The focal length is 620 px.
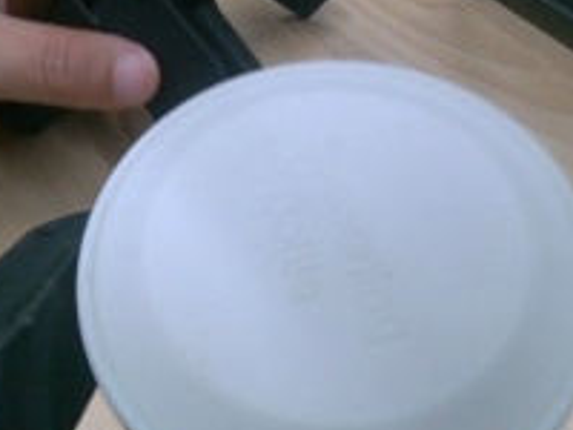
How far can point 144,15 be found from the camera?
158mm

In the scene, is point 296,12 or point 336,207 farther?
point 296,12

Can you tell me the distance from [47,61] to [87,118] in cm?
8.5

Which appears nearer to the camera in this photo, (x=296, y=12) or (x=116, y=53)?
(x=116, y=53)

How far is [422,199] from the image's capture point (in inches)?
3.15

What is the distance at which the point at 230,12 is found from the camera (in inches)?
10.68

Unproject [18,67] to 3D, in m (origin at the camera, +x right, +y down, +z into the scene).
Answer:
(-0.066, -0.036, 0.151)

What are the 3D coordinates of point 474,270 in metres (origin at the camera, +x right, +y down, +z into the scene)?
(0.021, 0.006, 0.071)

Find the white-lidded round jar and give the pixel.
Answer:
(339, 290)

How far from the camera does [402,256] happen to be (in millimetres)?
72

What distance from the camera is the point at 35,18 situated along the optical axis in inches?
7.29

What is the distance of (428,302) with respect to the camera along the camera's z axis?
0.226ft

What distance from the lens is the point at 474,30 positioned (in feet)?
0.860

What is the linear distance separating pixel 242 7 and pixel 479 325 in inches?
9.24

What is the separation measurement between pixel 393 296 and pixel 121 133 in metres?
0.181

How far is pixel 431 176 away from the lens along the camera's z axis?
0.259ft

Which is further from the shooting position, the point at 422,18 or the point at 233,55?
the point at 422,18
